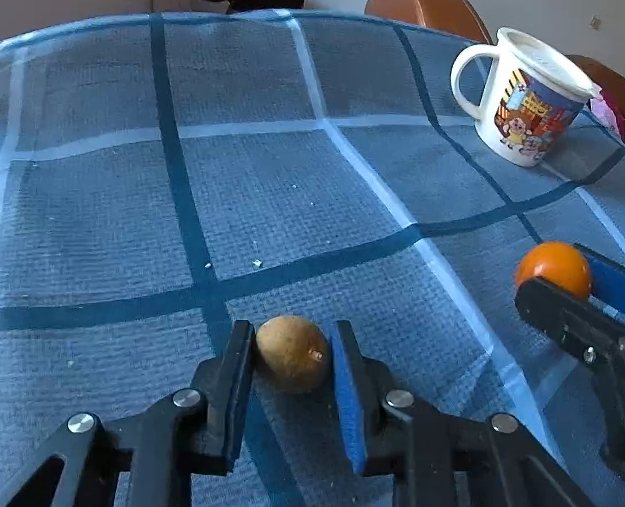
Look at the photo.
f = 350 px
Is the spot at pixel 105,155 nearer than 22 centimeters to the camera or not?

Yes

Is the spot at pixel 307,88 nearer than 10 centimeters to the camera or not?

No

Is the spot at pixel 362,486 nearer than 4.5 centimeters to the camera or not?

No

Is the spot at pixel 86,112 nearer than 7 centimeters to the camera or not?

No

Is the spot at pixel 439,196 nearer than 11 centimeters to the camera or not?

No

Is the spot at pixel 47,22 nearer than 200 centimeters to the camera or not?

Yes

